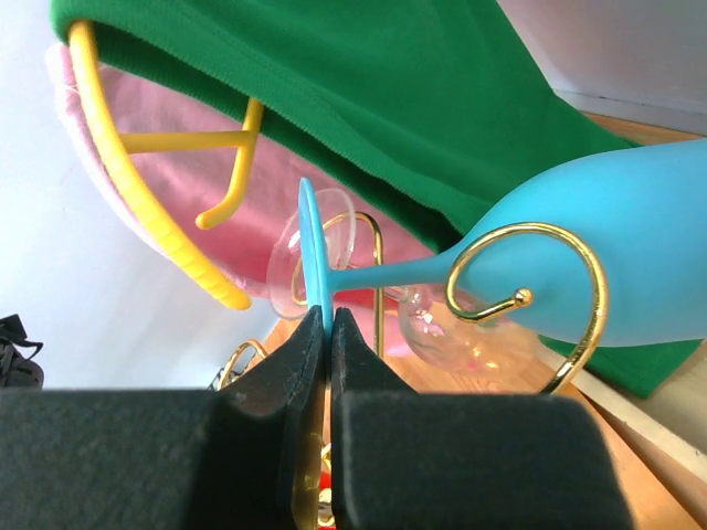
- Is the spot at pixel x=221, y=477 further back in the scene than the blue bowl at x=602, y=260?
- no
